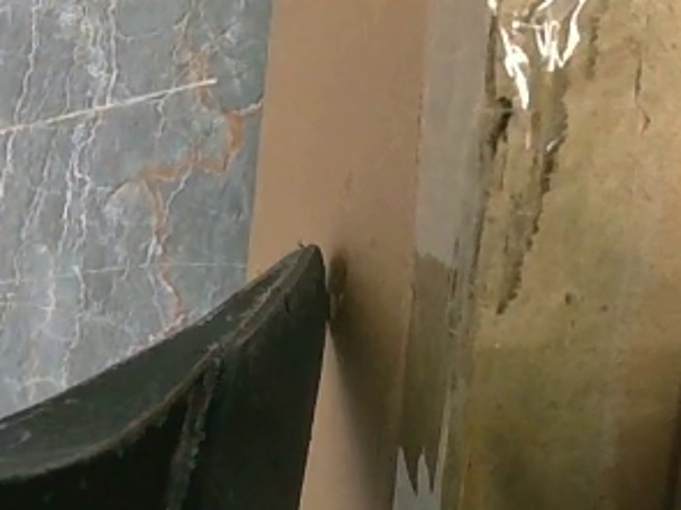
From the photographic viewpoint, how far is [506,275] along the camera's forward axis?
0.310ft

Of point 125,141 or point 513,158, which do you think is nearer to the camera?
point 513,158

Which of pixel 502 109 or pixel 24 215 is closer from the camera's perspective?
pixel 502 109

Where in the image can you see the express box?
[601, 63]

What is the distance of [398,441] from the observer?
4.69 inches

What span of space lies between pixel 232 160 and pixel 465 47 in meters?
0.140

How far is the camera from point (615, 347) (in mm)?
97

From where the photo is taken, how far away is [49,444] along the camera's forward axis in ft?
0.265

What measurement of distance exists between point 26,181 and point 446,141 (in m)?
0.170

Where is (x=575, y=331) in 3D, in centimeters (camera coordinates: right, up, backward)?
(2.5, -0.8, -9.6)

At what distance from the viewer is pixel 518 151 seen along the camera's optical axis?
0.300ft

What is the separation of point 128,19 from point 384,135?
0.410 ft

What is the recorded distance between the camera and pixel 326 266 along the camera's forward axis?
158 mm

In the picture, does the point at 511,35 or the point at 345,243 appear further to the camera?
the point at 345,243

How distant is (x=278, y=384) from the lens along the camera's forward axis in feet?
0.399

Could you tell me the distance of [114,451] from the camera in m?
0.077

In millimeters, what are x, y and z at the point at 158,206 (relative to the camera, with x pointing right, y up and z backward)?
(-45, 13, -238)

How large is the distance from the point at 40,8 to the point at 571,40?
180 millimetres
